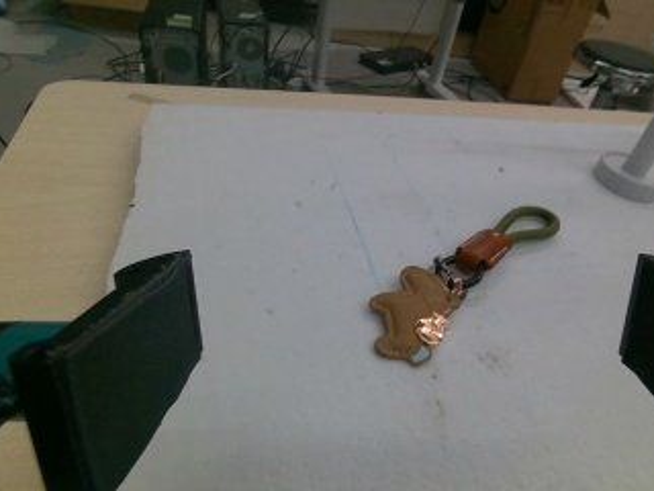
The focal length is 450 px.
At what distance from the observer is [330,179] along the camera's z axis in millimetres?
315

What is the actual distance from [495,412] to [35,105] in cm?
40.8

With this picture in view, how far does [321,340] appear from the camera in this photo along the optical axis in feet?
0.70

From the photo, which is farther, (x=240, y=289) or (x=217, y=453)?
(x=240, y=289)

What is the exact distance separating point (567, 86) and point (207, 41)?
5.942ft

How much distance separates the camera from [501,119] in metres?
0.43

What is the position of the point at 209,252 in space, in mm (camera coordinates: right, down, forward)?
(-64, 4, 249)

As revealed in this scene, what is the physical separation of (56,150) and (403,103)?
0.32m

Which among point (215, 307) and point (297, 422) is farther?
point (215, 307)

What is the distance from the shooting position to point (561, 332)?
0.23 meters

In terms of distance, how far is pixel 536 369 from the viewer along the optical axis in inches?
8.39

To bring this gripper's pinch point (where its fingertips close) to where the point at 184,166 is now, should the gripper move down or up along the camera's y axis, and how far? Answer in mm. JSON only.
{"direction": "up", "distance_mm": 60}

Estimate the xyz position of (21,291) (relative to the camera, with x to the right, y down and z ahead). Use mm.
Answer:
(-154, 23, 238)

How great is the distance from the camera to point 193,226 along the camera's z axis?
263 millimetres

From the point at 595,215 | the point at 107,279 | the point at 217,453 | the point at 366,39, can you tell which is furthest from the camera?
the point at 366,39

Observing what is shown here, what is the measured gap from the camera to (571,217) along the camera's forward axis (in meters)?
0.32

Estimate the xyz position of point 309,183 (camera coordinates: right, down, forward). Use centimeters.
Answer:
(-1.1, -4.3, 30.8)

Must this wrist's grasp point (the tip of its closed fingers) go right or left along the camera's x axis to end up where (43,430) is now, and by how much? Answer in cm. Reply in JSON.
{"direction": "left", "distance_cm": 5.4}

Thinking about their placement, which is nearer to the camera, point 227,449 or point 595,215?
point 227,449

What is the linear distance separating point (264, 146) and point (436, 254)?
153 millimetres

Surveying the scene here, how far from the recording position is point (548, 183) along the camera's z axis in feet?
1.16

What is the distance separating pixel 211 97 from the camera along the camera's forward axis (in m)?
0.42

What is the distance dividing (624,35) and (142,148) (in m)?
3.17

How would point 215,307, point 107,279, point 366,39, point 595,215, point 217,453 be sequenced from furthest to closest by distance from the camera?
point 366,39
point 595,215
point 107,279
point 215,307
point 217,453

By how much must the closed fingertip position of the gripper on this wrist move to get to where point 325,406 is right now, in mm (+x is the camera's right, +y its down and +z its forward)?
(-20, 61, 76)

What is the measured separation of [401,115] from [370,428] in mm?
302

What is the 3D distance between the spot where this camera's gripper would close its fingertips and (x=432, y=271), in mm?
152
